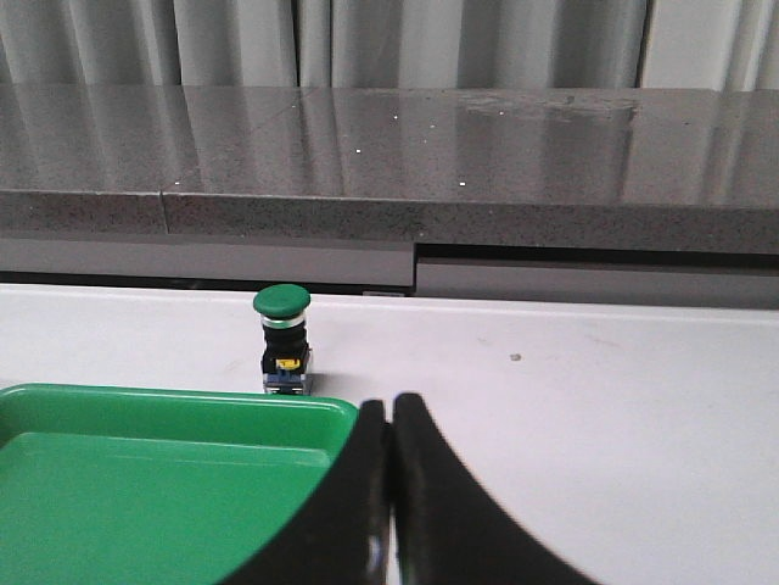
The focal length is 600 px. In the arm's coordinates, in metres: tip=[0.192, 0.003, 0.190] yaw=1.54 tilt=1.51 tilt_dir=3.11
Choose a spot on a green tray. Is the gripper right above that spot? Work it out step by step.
Green tray: pixel (130, 486)
Where the gripper would land: below the picture
Gap right in the picture ≈ -0.153 m
Gap up in the picture ≈ 0.176 m
Picture right, in the arm's axes = (cos(yaw), sin(yaw)) = (cos(1.54), sin(1.54)) = (0.031, 1.000)
Picture up, in the arm's axes = (-sin(yaw), cos(yaw)) = (-1.000, 0.031)
Move = gap right * picture right + gap up * picture up = -0.153 * (0.031, 1.000) + 0.176 * (-1.000, 0.031) = (-0.181, -0.148) m
Target = tip + move = (0.192, 0.003) + (-0.181, -0.148) = (0.011, -0.145) m
Length of the move = sqrt((-0.181)^2 + (-0.148)^2) = 0.234 m
Lined up (within 0.02 m)? 0.234 >= 0.02, so no
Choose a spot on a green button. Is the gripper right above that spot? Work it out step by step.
Green button: pixel (280, 301)
Where the gripper would land: below the picture
Gap right in the picture ≈ -0.074 m
Gap up in the picture ≈ 0.259 m
Picture right, in the arm's axes = (cos(yaw), sin(yaw)) = (cos(1.54), sin(1.54)) = (0.031, 1.000)
Picture up, in the arm's axes = (-sin(yaw), cos(yaw)) = (-1.000, 0.031)
Move = gap right * picture right + gap up * picture up = -0.074 * (0.031, 1.000) + 0.259 * (-1.000, 0.031) = (-0.261, -0.066) m
Target = tip + move = (0.192, 0.003) + (-0.261, -0.066) = (-0.069, -0.063) m
Length of the move = sqrt((-0.261)^2 + (-0.066)^2) = 0.269 m
Lined up (within 0.02 m)? 0.269 >= 0.02, so no
